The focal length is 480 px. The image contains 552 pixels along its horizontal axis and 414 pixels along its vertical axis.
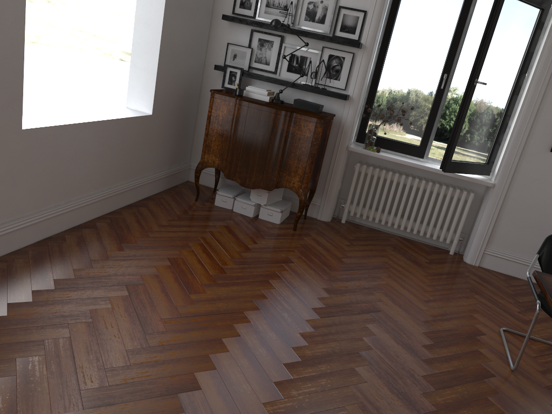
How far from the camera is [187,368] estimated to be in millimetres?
2619

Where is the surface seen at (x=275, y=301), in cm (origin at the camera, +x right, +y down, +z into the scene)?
(-1, 62, 352)

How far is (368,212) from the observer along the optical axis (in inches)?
218

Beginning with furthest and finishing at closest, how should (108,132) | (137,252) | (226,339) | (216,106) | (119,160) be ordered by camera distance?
(216,106), (119,160), (108,132), (137,252), (226,339)

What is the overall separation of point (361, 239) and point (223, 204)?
5.08ft

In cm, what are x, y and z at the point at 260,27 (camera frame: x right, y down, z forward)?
(-17, -201, 508)

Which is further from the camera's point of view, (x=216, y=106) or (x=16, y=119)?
(x=216, y=106)

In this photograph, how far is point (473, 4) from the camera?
15.6 ft

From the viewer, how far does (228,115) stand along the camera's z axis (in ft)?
16.0

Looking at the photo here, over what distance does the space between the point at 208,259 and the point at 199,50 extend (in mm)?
2561

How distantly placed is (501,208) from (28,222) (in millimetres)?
4380

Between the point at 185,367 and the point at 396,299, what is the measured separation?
2018mm

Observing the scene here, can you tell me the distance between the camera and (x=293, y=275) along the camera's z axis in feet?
13.1

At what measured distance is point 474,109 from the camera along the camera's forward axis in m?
4.62

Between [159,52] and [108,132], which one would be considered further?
[159,52]

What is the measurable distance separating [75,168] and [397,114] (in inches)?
132

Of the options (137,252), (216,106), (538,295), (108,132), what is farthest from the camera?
(216,106)

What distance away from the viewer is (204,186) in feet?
19.1

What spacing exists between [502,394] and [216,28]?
4483 mm

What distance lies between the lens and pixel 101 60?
22.6m

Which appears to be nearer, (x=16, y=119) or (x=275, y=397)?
(x=275, y=397)

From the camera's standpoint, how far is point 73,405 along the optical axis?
222 cm

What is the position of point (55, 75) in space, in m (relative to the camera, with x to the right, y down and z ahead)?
(-6.91, -4.45, 14.97)
